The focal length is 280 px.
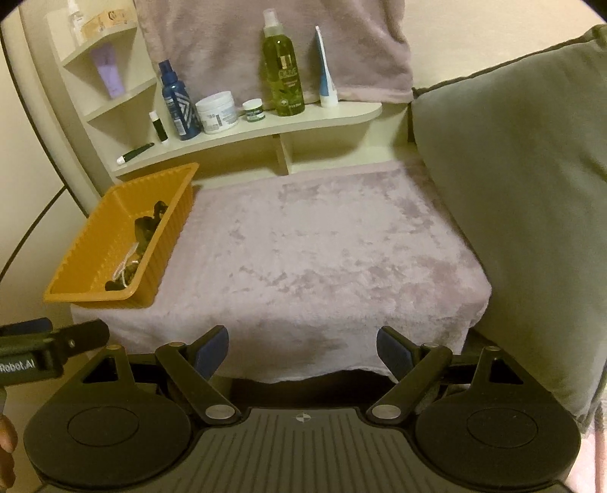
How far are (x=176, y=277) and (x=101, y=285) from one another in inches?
6.30

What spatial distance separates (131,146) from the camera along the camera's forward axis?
1.614 ft

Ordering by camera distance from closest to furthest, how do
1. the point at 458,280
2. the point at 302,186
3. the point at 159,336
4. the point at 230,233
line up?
the point at 458,280
the point at 159,336
the point at 230,233
the point at 302,186

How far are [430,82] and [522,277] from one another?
38.7 centimetres

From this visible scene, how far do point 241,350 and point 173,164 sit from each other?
0.401 metres

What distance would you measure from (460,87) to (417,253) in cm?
23.1

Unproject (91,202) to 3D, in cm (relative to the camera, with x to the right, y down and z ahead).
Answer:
(-52.7, -14.7, 56.2)

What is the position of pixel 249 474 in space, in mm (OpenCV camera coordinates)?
(-9, 37, 38)

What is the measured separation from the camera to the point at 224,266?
1.144 feet

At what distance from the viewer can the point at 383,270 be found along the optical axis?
30.3cm

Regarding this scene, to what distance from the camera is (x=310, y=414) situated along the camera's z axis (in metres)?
0.057

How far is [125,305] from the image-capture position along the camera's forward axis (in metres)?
0.317

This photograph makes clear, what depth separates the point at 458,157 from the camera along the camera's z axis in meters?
0.290

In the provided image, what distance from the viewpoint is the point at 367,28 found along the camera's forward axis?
0.317 meters

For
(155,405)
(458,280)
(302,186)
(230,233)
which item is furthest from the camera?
(302,186)

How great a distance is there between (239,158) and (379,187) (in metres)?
0.284

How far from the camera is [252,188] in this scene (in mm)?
453

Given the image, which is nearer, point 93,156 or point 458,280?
point 458,280

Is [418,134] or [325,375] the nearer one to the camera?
[325,375]

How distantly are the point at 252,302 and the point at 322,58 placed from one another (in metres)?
0.356

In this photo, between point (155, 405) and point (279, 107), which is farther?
point (279, 107)

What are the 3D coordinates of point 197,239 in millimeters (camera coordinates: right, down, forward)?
(-150, -32, 393)

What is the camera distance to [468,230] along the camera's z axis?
11.71 inches
